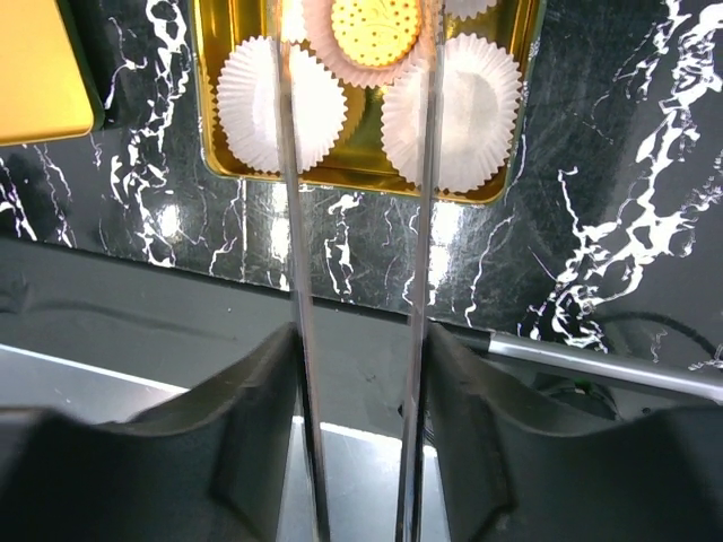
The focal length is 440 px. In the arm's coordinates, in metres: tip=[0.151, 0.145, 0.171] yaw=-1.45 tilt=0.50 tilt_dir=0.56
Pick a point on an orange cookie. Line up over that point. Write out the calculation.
Orange cookie: pixel (375, 27)
Spot straight below the gripper: (418, 206)
Error right in the picture ≈ -0.024 m
Error up in the picture ≈ 0.104 m
Picture right, in the arm's axes = (cos(yaw), sin(yaw)) = (cos(-1.45), sin(-1.45)) = (0.121, -0.993)
Picture up, in the arm's axes = (-sin(yaw), cos(yaw)) = (0.993, 0.121)
Move = error right × picture right + error up × picture up = -0.024 × (0.121, -0.993) + 0.104 × (0.993, 0.121) = (0.100, 0.036) m
Goal = tip + move = (0.151, 0.145) + (0.100, 0.036) = (0.251, 0.181) m
Distance to move = √(0.100² + 0.036²) = 0.106 m
Lined up before moving (within 0.02 m)? 0.106 ≥ 0.02, so no
